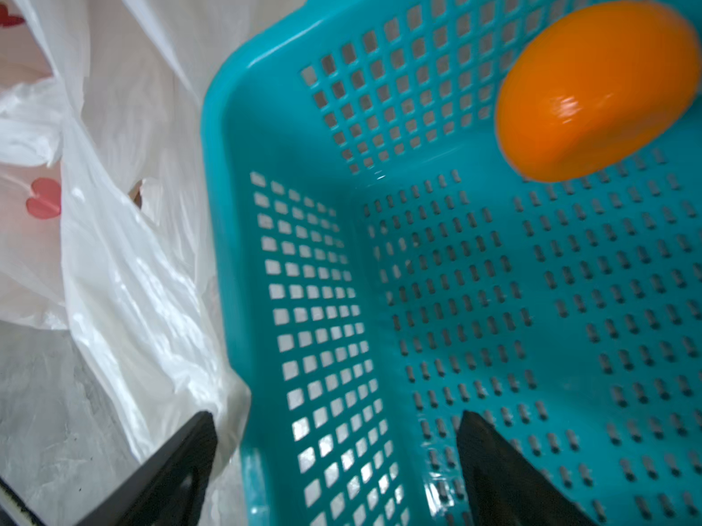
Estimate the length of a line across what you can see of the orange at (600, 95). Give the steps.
True size: about 6.8 cm
Endpoints: (555, 23), (636, 151)
Apparent size = sqrt((636 - 555)^2 + (151 - 23)^2) = 151 px
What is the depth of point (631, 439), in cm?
14.8
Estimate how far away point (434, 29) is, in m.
0.138
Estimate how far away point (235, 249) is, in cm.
12.4
